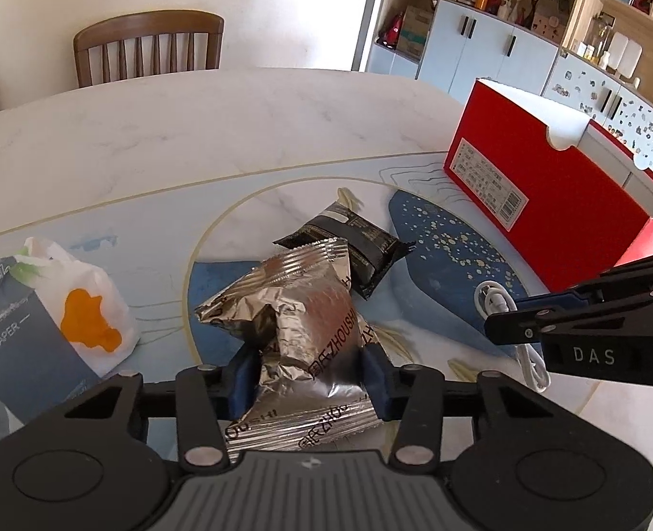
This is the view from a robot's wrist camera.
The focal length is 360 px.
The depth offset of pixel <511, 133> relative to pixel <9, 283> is 16.5 centimeters.
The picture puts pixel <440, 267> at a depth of 25.7 centimeters.
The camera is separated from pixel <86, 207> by 22.9 centimeters.
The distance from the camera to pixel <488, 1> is 183.5 centimeters.
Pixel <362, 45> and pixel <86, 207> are 315.8 centimeters apart.
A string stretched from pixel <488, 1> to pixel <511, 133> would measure 253.1 centimeters.
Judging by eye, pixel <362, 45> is 272.0 centimeters from the camera.
